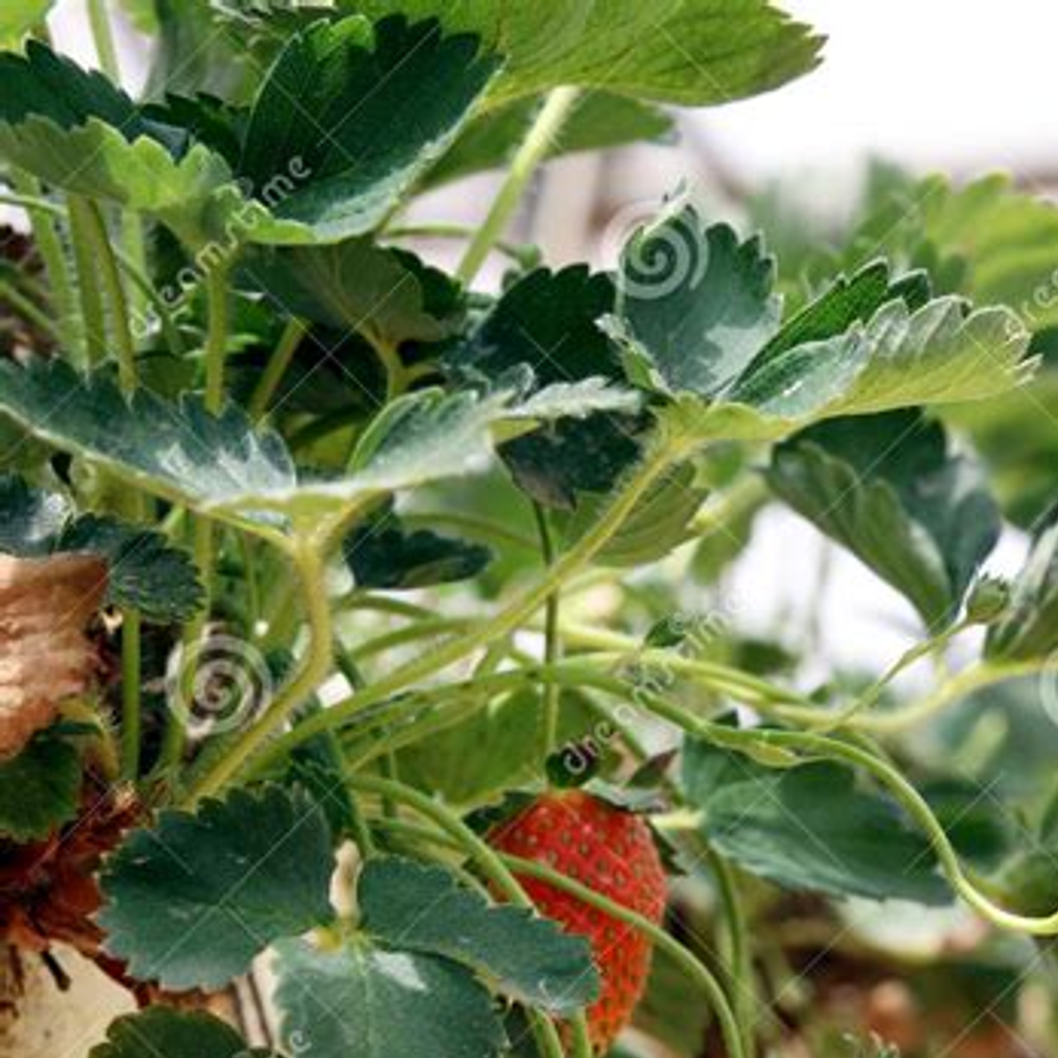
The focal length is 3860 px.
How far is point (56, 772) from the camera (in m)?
0.464
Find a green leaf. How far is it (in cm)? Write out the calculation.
Pixel: (797, 358)
Opposite edges: (611, 318), (1029, 370)
Apparent size = sqrt((1029 - 611)**2 + (370 - 318)**2) = 421 px
True size ~ 4.7 cm
Depth = focal length * true size / apparent size = 3860 * 4.7 / 421 = 43.1 cm
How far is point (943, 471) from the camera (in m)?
0.588
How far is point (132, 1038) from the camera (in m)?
0.465
